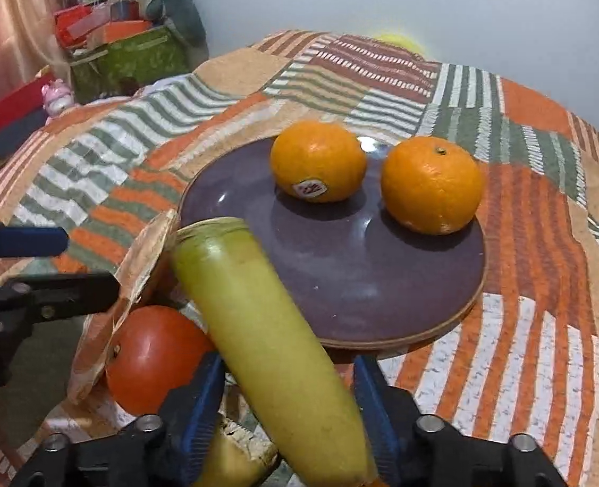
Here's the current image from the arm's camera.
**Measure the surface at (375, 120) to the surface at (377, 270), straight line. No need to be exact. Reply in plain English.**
My estimate is 23 centimetres.

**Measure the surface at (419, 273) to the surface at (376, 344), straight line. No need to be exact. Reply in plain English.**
My estimate is 6 centimetres.

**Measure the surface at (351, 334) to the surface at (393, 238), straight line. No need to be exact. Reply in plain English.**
My estimate is 8 centimetres.

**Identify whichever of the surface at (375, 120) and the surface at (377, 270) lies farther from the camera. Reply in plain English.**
That would be the surface at (375, 120).

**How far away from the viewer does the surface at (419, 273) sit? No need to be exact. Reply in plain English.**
Looks like 18 centimetres.

